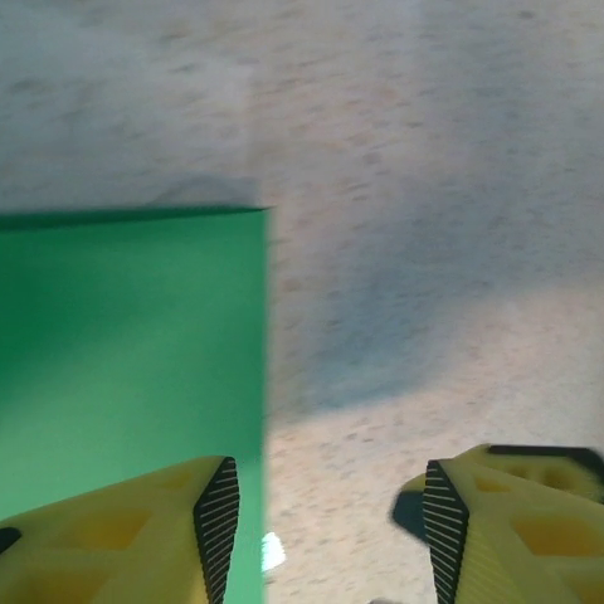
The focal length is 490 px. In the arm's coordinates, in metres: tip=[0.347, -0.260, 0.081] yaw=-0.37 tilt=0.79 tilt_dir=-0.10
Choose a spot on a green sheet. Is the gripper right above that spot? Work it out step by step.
Green sheet: at (93, 346)
Going straight down, the gripper lands at: (170, 376)
Offset right in the picture ≈ -0.019 m
Offset up in the picture ≈ 0.014 m
Picture right, in the arm's axes = (cos(yaw), sin(yaw)) = (cos(-0.37), sin(-0.37)) = (0.932, -0.362)
Picture up, in the arm's axes = (-sin(yaw), cos(yaw)) = (0.362, 0.932)
Move = offset right · picture right + offset up · picture up = -0.019 · (0.932, -0.362) + 0.014 · (0.362, 0.932) = (-0.013, 0.020) m
Goal = tip + move = (0.347, -0.260) + (-0.013, 0.020) = (0.334, -0.240) m
Distance to move = √((-0.013)² + 0.020²) = 0.024 m
Lined up (within 0.02 m)? 0.024 ≥ 0.02, so no
